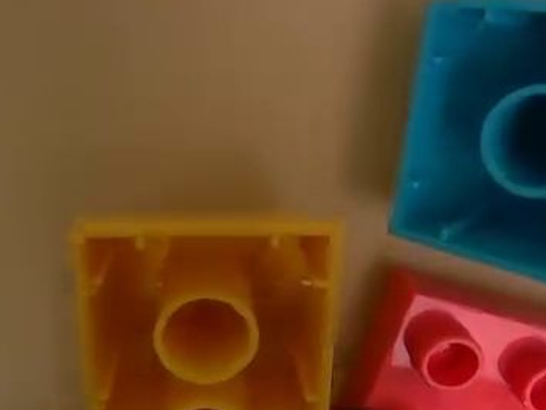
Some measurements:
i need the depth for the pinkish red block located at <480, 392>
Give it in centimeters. It's about 9.6 centimeters away.
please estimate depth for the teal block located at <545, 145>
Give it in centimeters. That's 8.2 centimeters.
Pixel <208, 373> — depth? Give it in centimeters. Looks like 7.6 centimeters.
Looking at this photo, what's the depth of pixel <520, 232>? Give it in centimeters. 8.3 centimeters.
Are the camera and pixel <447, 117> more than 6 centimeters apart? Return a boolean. True
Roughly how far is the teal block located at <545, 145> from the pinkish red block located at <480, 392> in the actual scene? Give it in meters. It comes to 0.039 meters.
